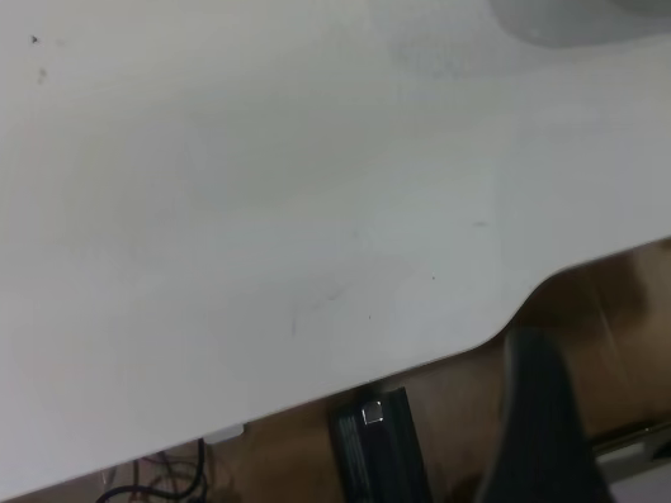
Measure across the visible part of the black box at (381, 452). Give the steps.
Real size ≈ 12.2 cm
Endpoints: (337, 463), (419, 443)
Size in the image = sqrt((419 - 337)^2 + (463 - 443)^2) = 84 px
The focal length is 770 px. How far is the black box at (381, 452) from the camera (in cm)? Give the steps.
Depth = focal length * real size / size in the image = 770 * 12.2 / 84 = 111.8 cm
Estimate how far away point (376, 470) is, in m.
1.117
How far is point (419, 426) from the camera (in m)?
1.189
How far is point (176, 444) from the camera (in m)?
0.382
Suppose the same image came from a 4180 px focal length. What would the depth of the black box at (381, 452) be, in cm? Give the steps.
Depth = focal length * real size / size in the image = 4180 * 12.2 / 84 = 607.1 cm
